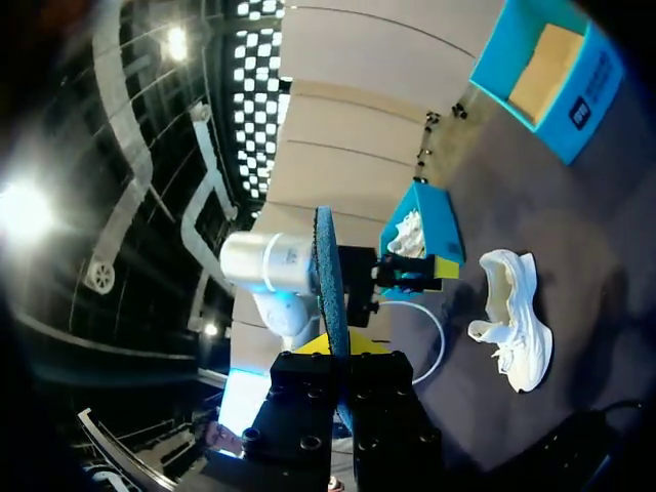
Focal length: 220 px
Q: Range to the insole at <329, 273>?
A: 0.3 ft.
Q: Give me the range from the camera to pixel <186, 257>.
A: 14.1 ft.
Q: Which one is closer to the lens, pixel <450, 81> or the shoe at <513, 318>, in this image?
A: The shoe at <513, 318>.
Q: How far into the scene is pixel <294, 217>, counting from the camera?
A: 7.7 ft.
